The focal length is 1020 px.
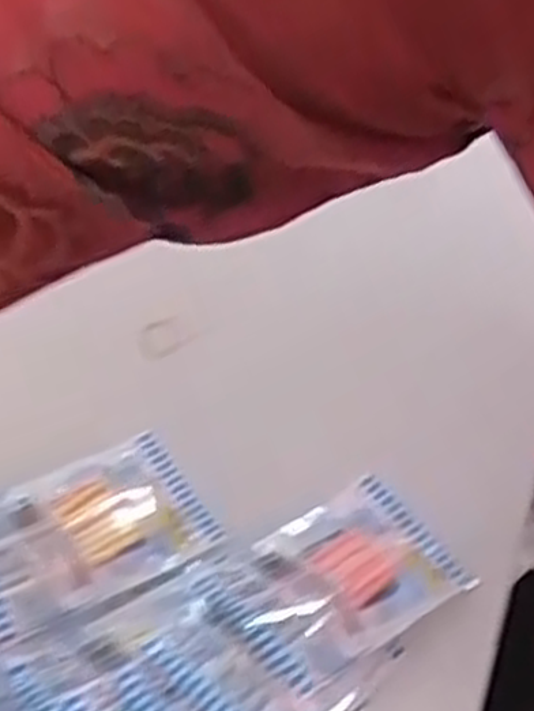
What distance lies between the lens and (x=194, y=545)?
45.8 centimetres

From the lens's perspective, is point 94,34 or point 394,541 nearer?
point 94,34

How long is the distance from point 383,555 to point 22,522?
15.3 centimetres

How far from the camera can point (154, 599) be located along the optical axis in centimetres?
43.2

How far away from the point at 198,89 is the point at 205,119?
0.01m

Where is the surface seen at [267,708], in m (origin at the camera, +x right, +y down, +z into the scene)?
(0.001, 0.125, 0.391)

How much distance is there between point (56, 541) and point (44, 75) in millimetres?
230

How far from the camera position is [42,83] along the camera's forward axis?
262 millimetres

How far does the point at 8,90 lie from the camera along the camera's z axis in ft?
0.87

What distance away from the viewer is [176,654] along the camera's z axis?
40.2cm

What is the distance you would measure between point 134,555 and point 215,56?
254 mm

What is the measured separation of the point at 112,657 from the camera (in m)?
0.41

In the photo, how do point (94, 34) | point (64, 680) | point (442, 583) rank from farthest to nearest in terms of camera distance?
point (442, 583) → point (64, 680) → point (94, 34)

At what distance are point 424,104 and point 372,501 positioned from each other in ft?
0.80

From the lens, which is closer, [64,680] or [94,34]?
[94,34]

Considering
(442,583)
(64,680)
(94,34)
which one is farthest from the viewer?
(442,583)

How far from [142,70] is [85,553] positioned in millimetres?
243

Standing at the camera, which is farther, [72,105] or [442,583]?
[442,583]

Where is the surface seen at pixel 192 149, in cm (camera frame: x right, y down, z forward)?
(-2.0, -5.6, 27.5)

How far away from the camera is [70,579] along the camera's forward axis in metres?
0.43

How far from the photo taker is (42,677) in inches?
15.78

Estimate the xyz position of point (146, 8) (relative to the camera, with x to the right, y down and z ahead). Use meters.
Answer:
(-0.031, -0.087, 0.249)

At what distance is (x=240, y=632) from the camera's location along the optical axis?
0.41 metres
